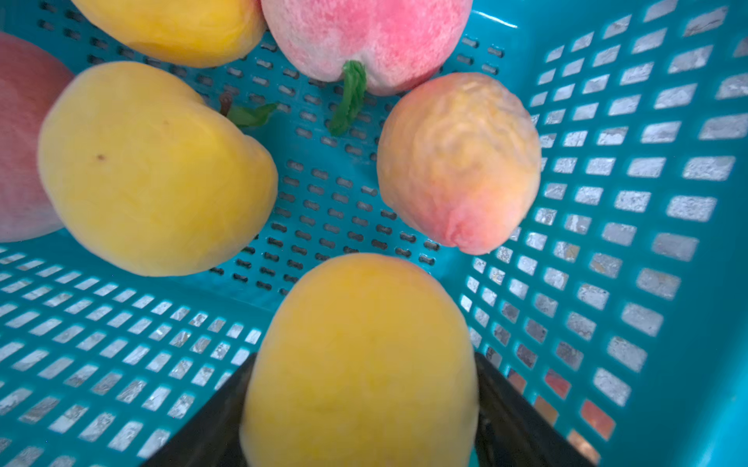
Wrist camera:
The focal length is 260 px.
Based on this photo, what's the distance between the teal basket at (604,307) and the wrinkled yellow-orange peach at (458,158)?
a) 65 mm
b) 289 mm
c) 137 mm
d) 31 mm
a

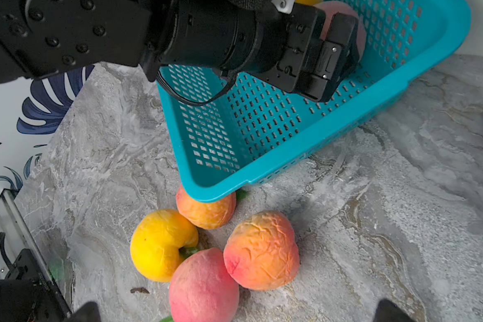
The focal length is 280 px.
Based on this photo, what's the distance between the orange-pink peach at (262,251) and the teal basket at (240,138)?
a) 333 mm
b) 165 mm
b

